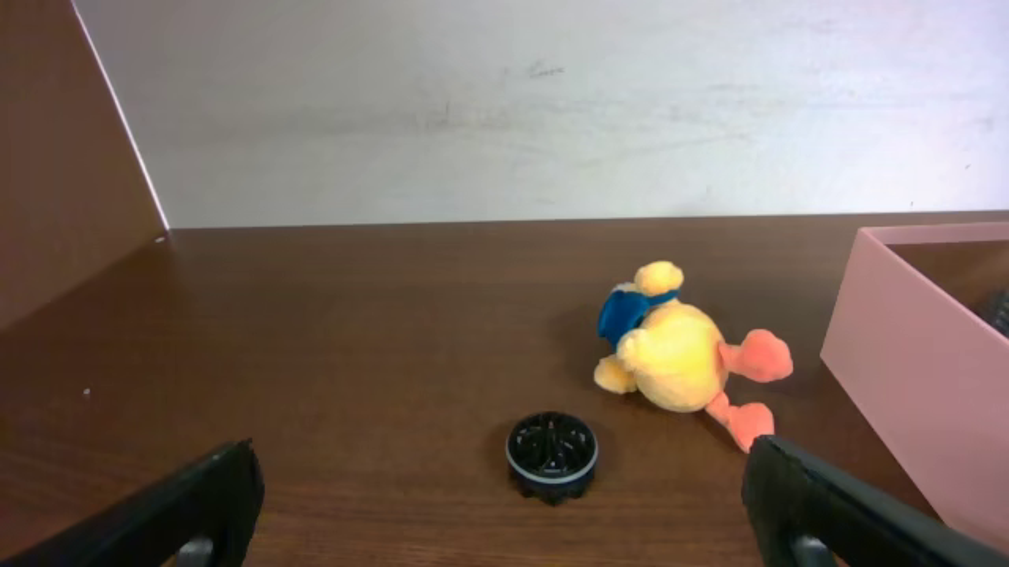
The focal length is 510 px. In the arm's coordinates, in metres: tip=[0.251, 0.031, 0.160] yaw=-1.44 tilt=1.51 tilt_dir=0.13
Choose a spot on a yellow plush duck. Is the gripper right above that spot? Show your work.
Yellow plush duck: pixel (673, 361)
Spot straight below the gripper: below the image
Error right in the image ≈ 0.092 m
Error up in the image ≈ 0.177 m
Image right, in the arm's axes = (cos(yaw), sin(yaw)) = (cos(-1.44), sin(-1.44)) = (0.130, -0.991)
Image up, in the arm's axes = (-sin(yaw), cos(yaw)) = (0.991, 0.130)
Move = error right × image right + error up × image up = 0.092 × (0.130, -0.991) + 0.177 × (0.991, 0.130) = (0.187, -0.068) m
Goal = tip + move = (0.251, 0.031) + (0.187, -0.068) = (0.438, -0.037) m
Distance to move = √(0.187² + (-0.068)²) = 0.199 m
Lined up (within 0.02 m)? 0.199 ≥ 0.02, so no
